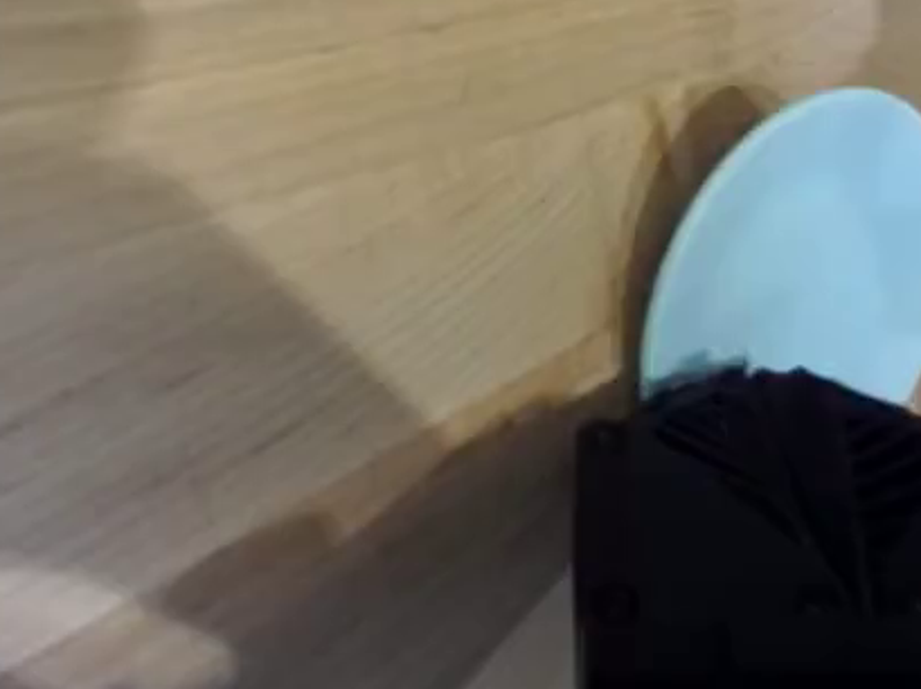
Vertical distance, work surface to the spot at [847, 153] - 3 centimeters
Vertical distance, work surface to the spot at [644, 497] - 4 centimeters
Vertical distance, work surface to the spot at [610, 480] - 4 centimeters
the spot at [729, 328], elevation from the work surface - 2 centimeters
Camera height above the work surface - 11 centimeters
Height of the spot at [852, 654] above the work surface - 8 centimeters
